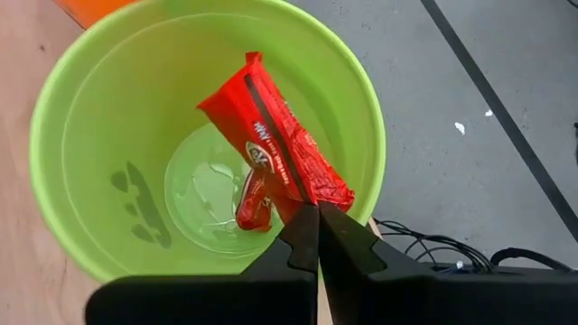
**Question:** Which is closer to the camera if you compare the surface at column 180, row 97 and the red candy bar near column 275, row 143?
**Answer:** The red candy bar near column 275, row 143

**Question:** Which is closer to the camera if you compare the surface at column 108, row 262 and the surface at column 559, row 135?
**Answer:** The surface at column 108, row 262

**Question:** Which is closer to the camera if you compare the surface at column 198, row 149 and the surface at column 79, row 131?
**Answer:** The surface at column 79, row 131

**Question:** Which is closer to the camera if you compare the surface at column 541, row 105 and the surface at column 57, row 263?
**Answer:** The surface at column 57, row 263

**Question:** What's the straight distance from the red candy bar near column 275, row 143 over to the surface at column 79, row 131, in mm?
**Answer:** 93 mm

